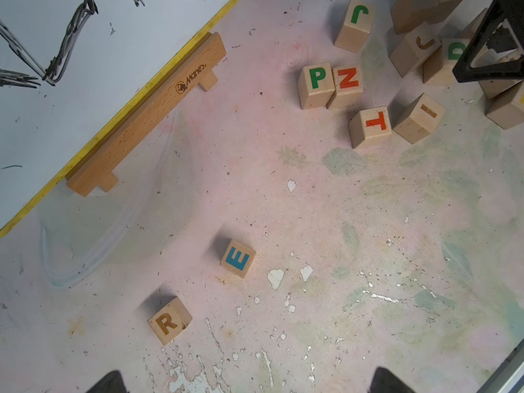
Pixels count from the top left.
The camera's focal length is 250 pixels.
- In the direction the gripper is pointing, how far off is the green letter located at (361, 8)?
(A) 26.6 cm (B) 56.2 cm (C) 12.6 cm
- A
- What is the lateral distance, with direction, from the gripper tips to the wooden block located at (169, 322)?
(A) right 7.8 cm (B) left 7.8 cm
- B
- What two moves in the plane at right angles to the fingers would put the TCP in line with the green letter located at (361, 8)?
(A) right 11.8 cm, then down 16.2 cm (B) left 11.8 cm, then down 16.2 cm (C) right 11.8 cm, then up 16.2 cm (D) left 11.8 cm, then up 16.2 cm
- C
